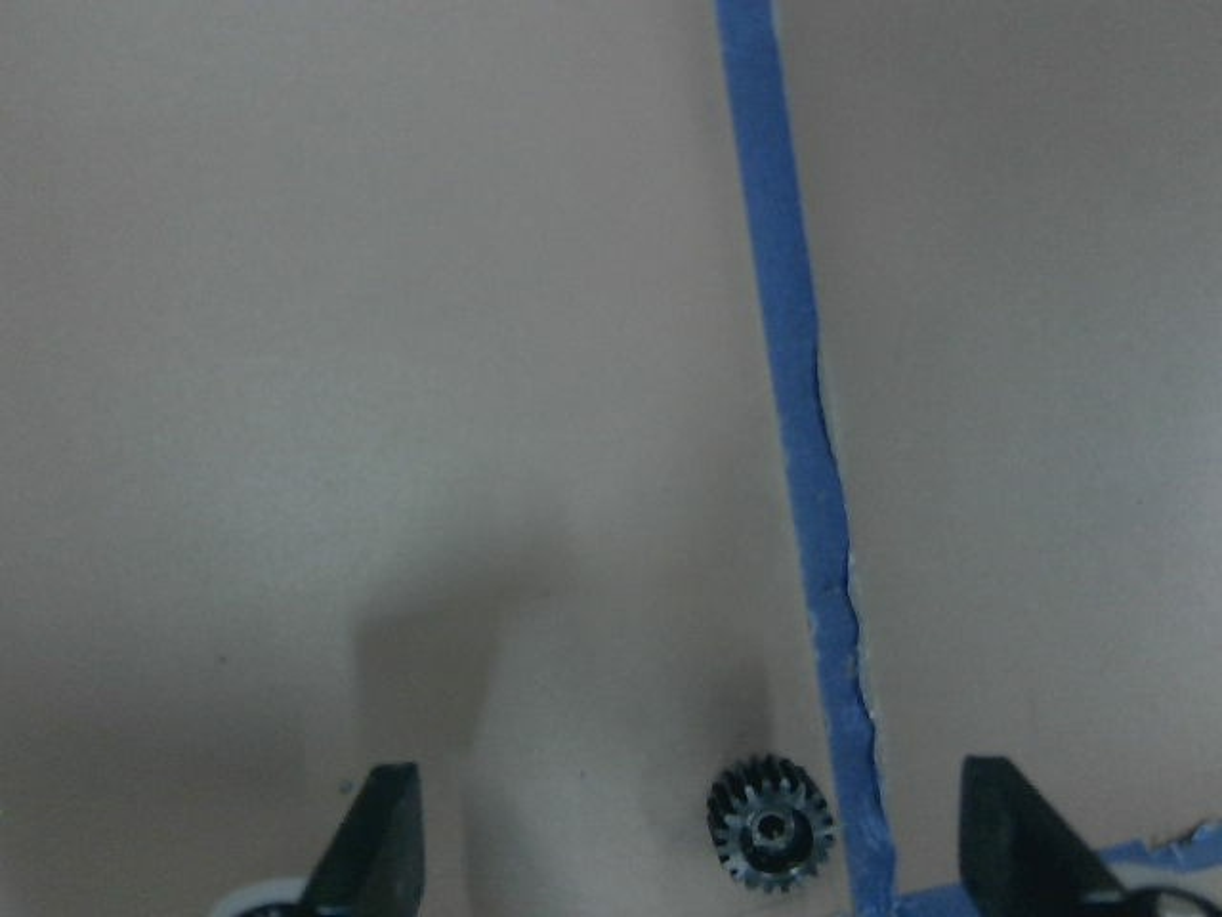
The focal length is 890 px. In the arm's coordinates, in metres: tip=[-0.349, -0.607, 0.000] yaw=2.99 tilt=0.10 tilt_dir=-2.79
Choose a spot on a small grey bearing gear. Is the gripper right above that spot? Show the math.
Small grey bearing gear: pixel (770, 820)
Spot straight below the gripper: (680, 766)
Offset right in the image ≈ 0.016 m
Offset up in the image ≈ -0.009 m
Image right, in the arm's axes = (cos(yaw), sin(yaw)) = (cos(2.99), sin(2.99)) = (-0.989, 0.151)
Image up, in the arm's axes = (-sin(yaw), cos(yaw)) = (-0.151, -0.989)
Move = offset right × image right + offset up × image up = 0.016 × (-0.989, 0.151) + (-0.009) × (-0.151, -0.989) = (-0.014, 0.011) m
Goal = tip + move = (-0.349, -0.607) + (-0.014, 0.011) = (-0.363, -0.596) m
Distance to move = √((-0.014)² + 0.011²) = 0.018 m
Lined up (within 0.02 m)? 0.018 < 0.02, so yes
